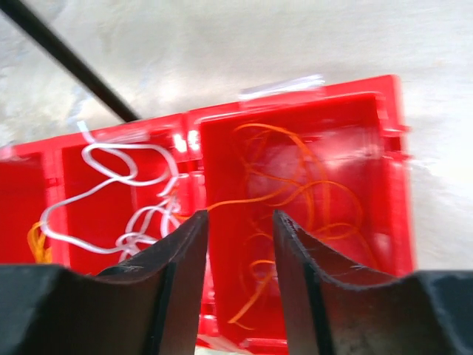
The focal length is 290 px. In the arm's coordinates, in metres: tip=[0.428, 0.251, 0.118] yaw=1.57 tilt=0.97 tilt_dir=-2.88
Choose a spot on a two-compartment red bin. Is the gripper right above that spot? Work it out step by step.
Two-compartment red bin: pixel (319, 155)
Spot straight below the gripper: (284, 208)
Error right in the picture ≈ 0.030 m
Error up in the picture ≈ 0.042 m
Picture right, in the arm's axes = (cos(yaw), sin(yaw)) = (cos(1.57), sin(1.57)) = (0.001, 1.000)
Picture up, in the arm's axes = (-sin(yaw), cos(yaw)) = (-1.000, 0.001)
Move = error right × picture right + error up × picture up = 0.030 × (0.001, 1.000) + 0.042 × (-1.000, 0.001) = (-0.042, 0.030) m
Target = tip + move = (0.428, 0.251) + (-0.042, 0.030) = (0.386, 0.281) m
Distance to move = √((-0.042)² + 0.030²) = 0.052 m
Lined up (within 0.02 m)? 0.052 ≥ 0.02, so no
